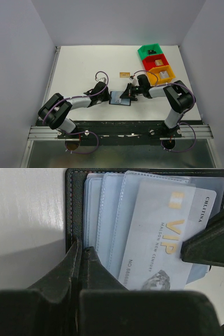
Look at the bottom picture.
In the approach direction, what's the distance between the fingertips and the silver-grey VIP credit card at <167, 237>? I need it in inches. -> 0.4
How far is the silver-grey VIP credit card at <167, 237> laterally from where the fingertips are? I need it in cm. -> 5.7 right
